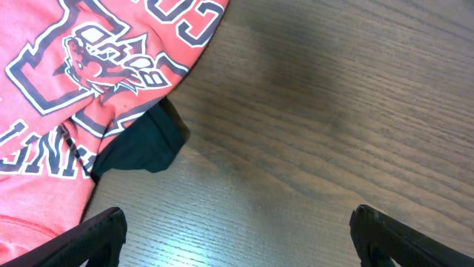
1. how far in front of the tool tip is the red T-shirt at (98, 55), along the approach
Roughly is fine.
14 centimetres
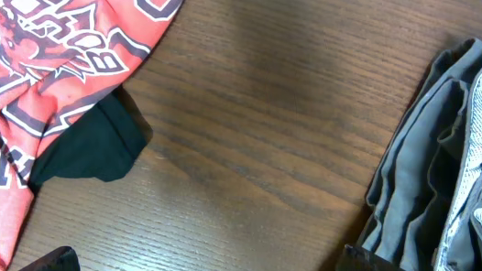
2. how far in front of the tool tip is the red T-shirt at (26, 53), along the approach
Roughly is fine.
13 centimetres
